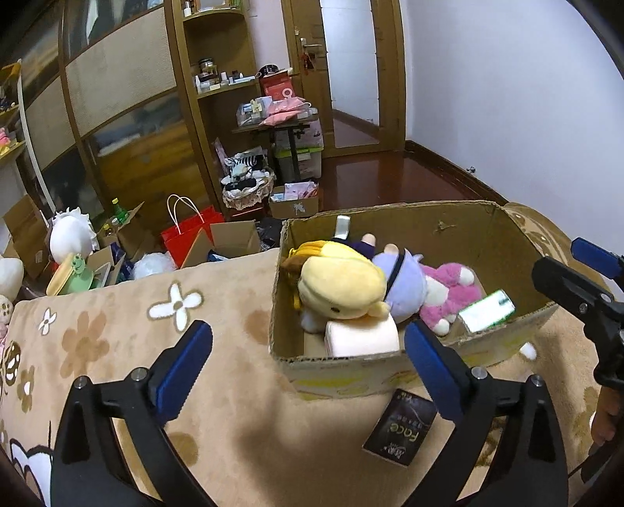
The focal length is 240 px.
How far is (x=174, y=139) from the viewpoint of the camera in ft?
3.253

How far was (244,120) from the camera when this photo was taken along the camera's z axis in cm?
101.1

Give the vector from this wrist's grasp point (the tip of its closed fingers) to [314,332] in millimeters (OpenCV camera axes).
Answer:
(6, 45, 112)

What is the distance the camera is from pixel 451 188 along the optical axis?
138.4 cm

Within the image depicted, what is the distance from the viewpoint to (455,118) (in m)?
1.207

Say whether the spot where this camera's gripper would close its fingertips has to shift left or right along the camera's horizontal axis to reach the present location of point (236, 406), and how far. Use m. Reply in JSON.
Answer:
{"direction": "left", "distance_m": 0.071}

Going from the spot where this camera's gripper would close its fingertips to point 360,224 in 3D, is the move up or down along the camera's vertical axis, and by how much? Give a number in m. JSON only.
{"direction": "up", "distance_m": 0.065}

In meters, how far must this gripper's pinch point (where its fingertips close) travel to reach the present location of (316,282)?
0.026

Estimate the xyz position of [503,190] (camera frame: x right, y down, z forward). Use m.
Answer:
(1.133, -0.377, 1.023)

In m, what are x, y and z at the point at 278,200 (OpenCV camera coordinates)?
(-0.145, -0.259, 1.128)

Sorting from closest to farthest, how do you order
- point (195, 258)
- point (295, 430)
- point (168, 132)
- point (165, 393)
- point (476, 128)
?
point (165, 393) → point (295, 430) → point (195, 258) → point (168, 132) → point (476, 128)

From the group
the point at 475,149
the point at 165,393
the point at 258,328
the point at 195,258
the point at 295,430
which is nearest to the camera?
the point at 165,393

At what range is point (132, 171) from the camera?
1012 mm

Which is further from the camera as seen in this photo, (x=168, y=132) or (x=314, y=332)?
(x=168, y=132)

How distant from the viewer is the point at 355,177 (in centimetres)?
156.3

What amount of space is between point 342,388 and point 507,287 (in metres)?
0.210

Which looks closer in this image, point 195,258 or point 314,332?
point 314,332

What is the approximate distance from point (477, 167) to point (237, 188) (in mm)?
1441

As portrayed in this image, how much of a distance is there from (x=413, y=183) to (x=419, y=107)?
0.742 meters

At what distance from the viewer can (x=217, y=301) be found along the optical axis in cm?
30.2

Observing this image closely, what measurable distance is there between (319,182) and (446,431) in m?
1.526

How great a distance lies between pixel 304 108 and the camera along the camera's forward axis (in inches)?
36.90

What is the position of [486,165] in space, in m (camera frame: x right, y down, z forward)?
(1.090, -0.544, 1.100)

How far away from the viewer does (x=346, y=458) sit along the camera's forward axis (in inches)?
5.93

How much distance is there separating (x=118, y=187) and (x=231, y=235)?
93.6 centimetres

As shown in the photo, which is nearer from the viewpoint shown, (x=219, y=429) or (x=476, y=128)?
(x=219, y=429)

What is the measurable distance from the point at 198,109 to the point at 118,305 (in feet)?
3.124
